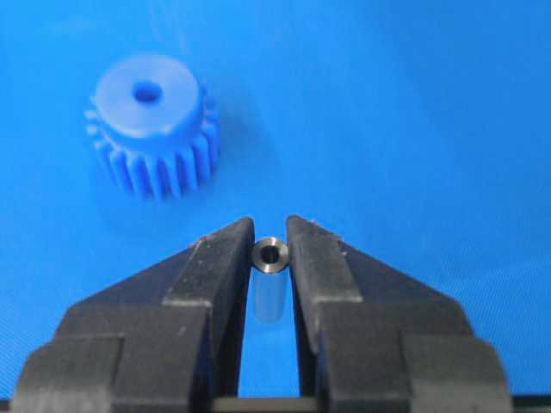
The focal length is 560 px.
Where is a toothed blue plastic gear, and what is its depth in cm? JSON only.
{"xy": [153, 126], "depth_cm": 25.3}
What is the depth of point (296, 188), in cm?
29.1
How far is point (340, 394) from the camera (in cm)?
6.7
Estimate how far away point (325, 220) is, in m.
0.281
